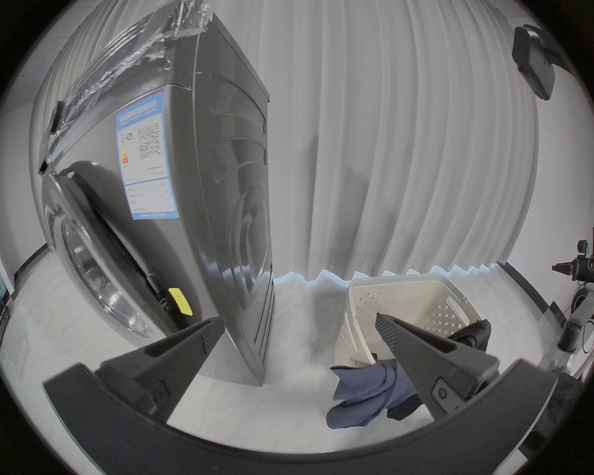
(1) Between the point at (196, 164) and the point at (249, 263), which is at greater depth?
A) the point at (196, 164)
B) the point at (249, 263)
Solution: B
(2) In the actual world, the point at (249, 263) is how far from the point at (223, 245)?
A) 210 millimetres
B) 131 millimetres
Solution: B
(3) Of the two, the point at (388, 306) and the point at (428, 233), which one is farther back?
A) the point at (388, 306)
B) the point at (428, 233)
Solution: B
